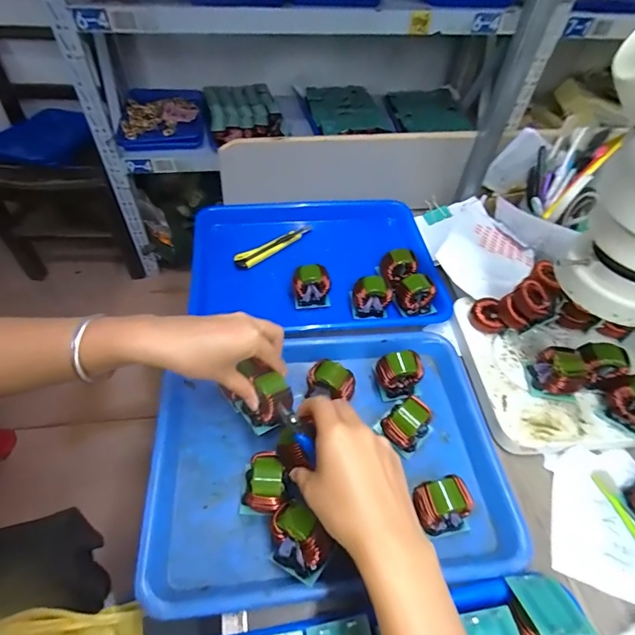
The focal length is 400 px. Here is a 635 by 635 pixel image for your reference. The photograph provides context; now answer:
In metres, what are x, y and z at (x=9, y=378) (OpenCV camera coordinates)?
(-0.248, 0.048, 0.316)

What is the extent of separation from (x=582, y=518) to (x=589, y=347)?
0.17 m

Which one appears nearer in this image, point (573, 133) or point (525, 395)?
point (525, 395)

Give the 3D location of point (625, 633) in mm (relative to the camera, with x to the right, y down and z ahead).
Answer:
(252, 259, 336)

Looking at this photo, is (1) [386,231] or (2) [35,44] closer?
(1) [386,231]

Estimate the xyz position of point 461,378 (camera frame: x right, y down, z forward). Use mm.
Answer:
(164, 69, 461)

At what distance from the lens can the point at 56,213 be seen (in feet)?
4.27

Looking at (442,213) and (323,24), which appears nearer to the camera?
(442,213)

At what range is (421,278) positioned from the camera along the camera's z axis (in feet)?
1.69

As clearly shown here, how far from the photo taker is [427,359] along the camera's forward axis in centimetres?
48.9

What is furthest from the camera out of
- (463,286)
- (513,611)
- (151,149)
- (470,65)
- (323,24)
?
(470,65)

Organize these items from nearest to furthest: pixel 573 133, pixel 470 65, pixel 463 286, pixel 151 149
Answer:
pixel 463 286, pixel 573 133, pixel 151 149, pixel 470 65

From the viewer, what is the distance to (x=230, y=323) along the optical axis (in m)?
0.35

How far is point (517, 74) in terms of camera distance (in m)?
0.51

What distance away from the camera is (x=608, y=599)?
1.160ft

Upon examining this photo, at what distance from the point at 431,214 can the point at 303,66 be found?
91.4 cm

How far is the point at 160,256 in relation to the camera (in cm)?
151.2

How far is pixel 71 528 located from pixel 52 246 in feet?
5.19

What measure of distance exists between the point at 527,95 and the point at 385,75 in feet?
1.49

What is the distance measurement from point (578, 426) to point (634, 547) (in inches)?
4.37

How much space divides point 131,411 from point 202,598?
102.0cm

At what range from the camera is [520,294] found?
452mm

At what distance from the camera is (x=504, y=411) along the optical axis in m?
0.43
